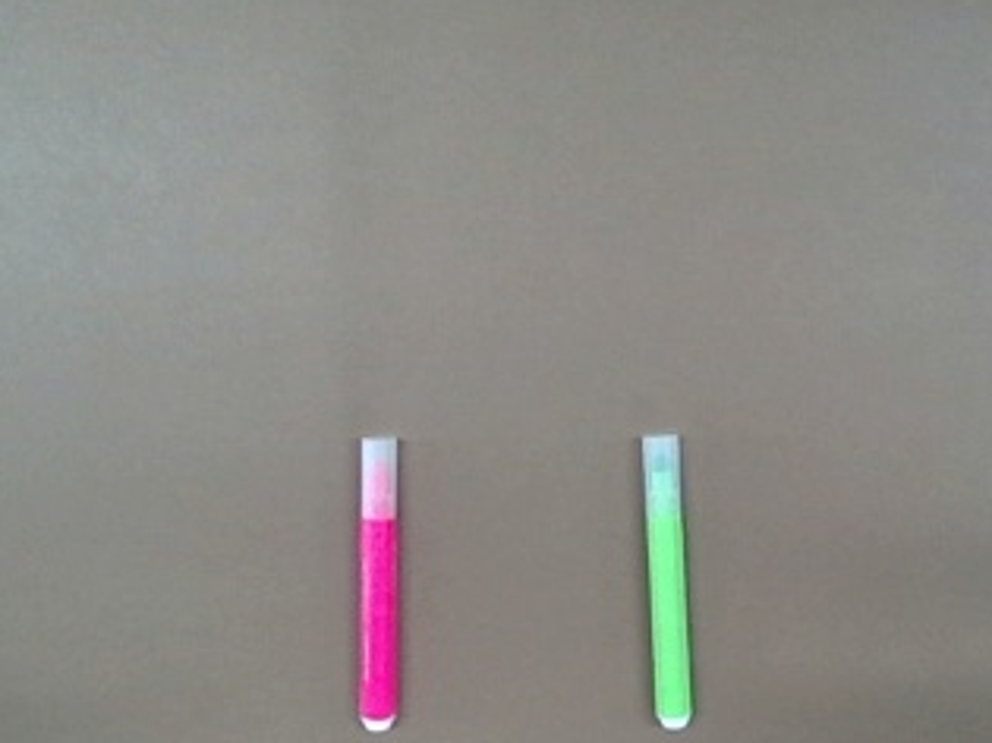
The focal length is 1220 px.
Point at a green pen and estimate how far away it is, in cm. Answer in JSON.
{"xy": [659, 448], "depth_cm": 53.7}
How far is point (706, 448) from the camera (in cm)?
54.0
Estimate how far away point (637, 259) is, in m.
0.529
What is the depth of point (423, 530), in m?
0.546
